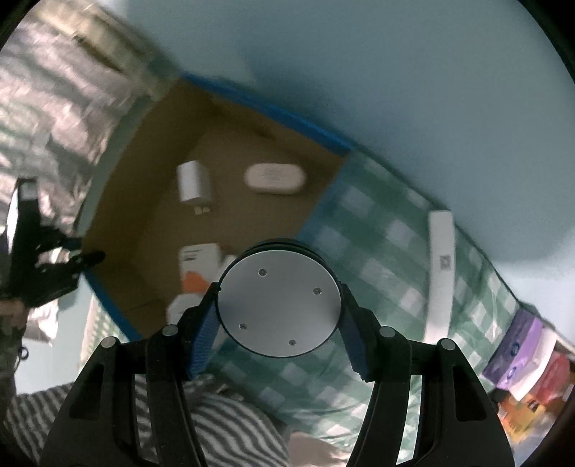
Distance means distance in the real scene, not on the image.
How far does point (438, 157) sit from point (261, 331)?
0.736ft

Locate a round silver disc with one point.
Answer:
[279, 304]

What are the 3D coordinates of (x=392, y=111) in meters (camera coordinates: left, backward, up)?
(-0.110, -0.170, 0.116)

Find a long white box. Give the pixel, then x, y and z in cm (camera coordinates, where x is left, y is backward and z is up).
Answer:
(442,273), at (-21.8, -23.4, -5.3)

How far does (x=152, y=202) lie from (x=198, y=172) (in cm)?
10.7

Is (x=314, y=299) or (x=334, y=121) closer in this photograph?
(x=314, y=299)

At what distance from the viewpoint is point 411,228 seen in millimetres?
257

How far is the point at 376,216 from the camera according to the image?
26.7cm

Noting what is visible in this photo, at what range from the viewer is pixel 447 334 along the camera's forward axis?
0.769 feet

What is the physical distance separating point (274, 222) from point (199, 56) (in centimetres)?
31.9

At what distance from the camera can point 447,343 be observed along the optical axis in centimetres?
6.0

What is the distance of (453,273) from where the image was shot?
9.09 inches

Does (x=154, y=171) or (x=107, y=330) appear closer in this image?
(x=154, y=171)

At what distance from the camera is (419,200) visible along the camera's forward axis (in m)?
0.256

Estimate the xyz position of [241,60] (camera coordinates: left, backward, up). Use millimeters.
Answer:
(50, -238, 239)

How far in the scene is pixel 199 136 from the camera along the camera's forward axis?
30.8 cm

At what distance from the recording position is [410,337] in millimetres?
249

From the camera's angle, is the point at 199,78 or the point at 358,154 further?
the point at 358,154

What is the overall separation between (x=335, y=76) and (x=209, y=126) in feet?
0.700
